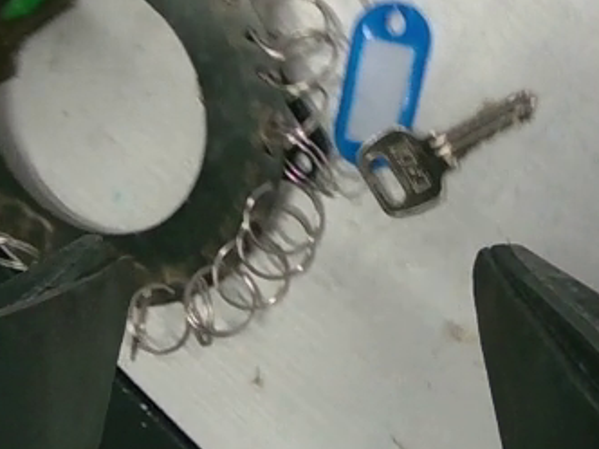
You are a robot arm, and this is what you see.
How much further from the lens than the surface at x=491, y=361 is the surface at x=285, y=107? Looks like 0.098 meters.
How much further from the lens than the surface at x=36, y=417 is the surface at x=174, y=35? Looks like 0.141 meters.
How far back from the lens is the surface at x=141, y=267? Roughly 0.269 meters.
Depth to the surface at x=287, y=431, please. Its depth is about 0.264 meters.
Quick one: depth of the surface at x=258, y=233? I'd say 0.249 meters.
